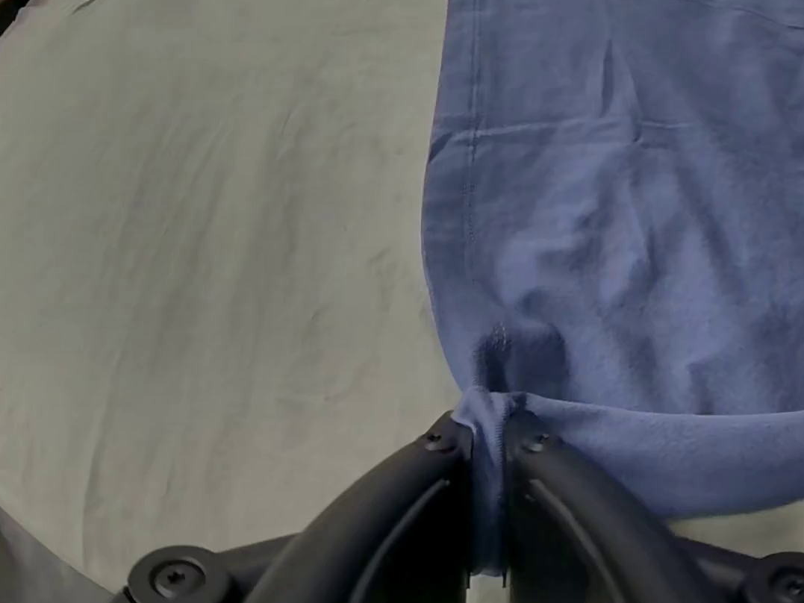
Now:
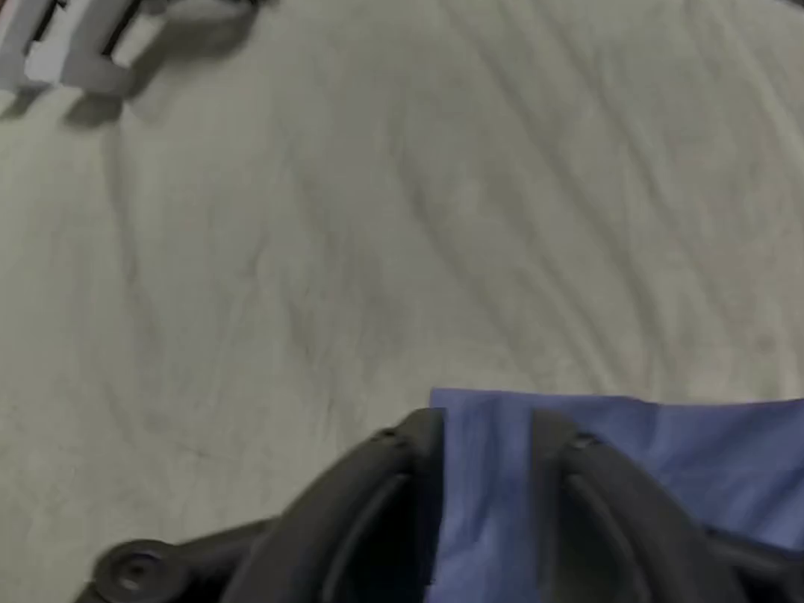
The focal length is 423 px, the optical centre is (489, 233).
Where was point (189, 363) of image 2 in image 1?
[273, 9]
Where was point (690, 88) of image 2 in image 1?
out of view
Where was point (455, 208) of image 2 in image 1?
out of view
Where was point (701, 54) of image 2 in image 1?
out of view
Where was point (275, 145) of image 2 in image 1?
out of view
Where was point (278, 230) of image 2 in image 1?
out of view
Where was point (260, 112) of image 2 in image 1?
out of view
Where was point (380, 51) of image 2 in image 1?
out of view
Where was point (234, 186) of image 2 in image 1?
out of view
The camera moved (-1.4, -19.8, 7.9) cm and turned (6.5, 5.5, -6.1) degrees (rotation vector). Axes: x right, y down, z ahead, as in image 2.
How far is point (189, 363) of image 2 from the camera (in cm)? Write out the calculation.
Match in image 1: (273, 9)
Lens distortion: too large to triangulate
Estimated depth ≈ 15.6 cm
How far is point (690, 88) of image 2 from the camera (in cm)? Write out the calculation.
Match in image 1: out of view, so can't triangulate
Estimated depth ≈ 33.9 cm
